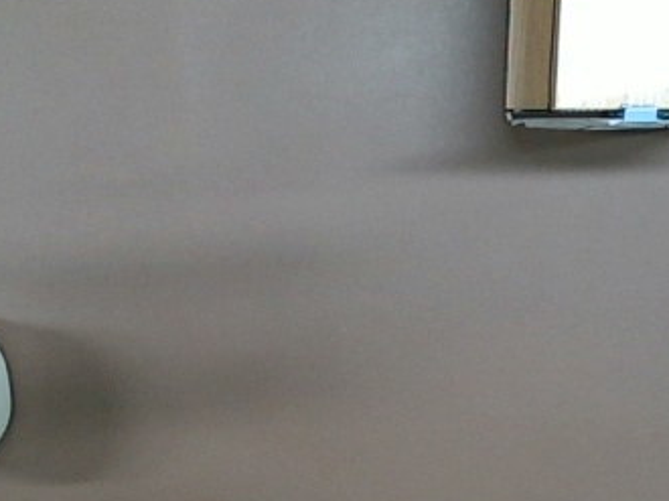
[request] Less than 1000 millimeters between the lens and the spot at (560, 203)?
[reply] yes
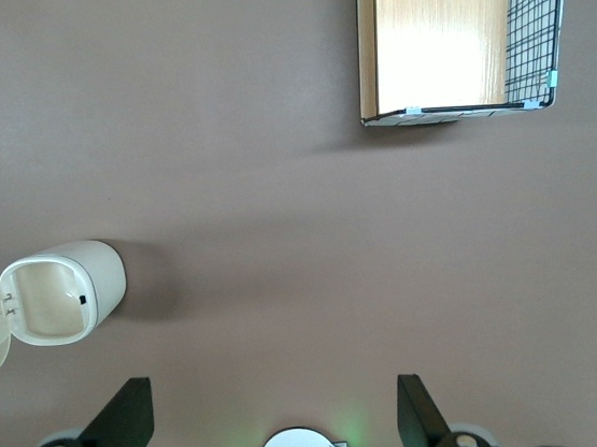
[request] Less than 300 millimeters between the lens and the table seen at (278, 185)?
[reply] no
